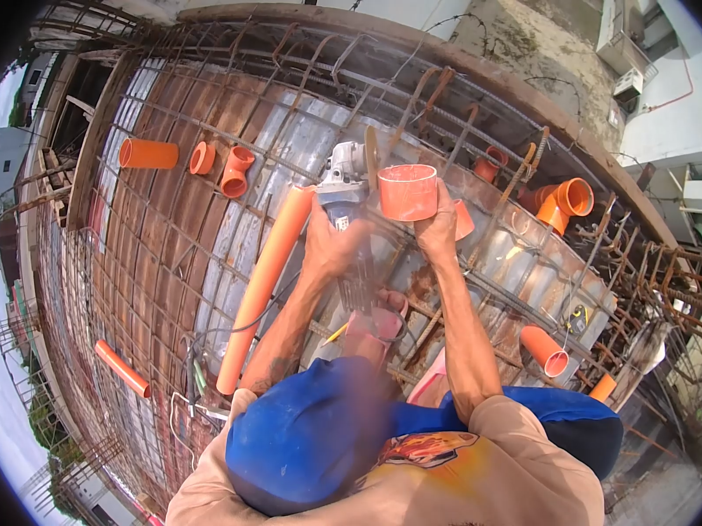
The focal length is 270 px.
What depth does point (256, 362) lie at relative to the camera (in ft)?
1.098

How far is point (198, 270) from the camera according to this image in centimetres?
72.2

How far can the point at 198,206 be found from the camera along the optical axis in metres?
0.698

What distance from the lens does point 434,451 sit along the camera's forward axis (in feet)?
0.714

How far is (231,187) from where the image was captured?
625 millimetres

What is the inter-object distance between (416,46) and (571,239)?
0.719 meters

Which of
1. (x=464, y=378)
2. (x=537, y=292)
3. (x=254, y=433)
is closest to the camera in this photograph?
(x=254, y=433)

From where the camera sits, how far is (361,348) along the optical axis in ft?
1.700

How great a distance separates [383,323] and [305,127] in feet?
1.582

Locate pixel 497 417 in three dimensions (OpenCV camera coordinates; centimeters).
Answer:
(17.2, 18.5, 24.9)

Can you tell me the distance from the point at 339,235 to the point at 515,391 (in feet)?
1.241

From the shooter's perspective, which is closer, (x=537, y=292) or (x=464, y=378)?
(x=464, y=378)

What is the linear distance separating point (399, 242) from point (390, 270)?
6.3cm

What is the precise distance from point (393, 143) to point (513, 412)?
51.2 cm

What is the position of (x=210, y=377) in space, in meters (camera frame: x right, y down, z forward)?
(-0.495, 0.396, 0.794)

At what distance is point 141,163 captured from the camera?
0.577 metres

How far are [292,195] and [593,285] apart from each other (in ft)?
2.512

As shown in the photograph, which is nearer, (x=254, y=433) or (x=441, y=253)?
(x=254, y=433)

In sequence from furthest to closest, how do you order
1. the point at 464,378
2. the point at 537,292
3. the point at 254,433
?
the point at 537,292, the point at 464,378, the point at 254,433

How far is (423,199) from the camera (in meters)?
0.336

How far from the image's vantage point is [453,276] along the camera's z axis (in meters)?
0.360

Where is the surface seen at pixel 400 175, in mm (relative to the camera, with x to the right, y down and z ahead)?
(74, -131, 386)

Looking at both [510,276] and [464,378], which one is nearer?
[464,378]
